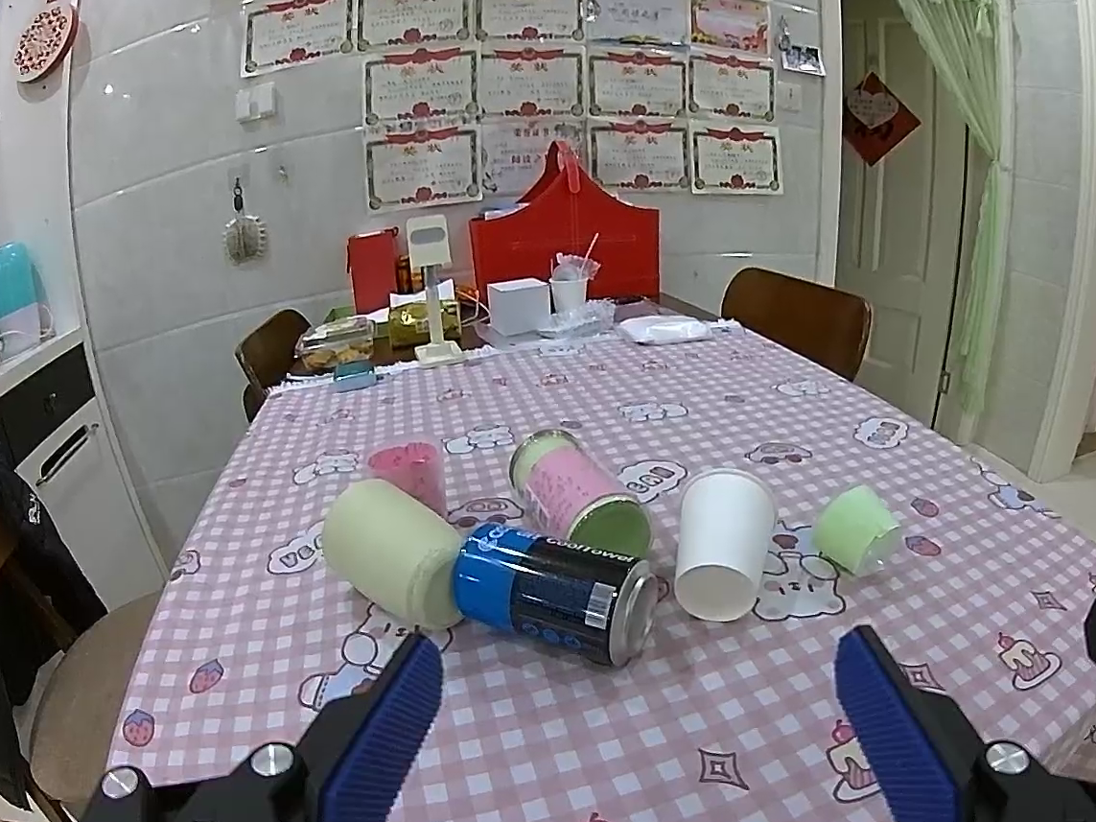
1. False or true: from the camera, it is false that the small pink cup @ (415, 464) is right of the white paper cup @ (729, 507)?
true
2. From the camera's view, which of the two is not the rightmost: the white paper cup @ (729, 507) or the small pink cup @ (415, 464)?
the small pink cup
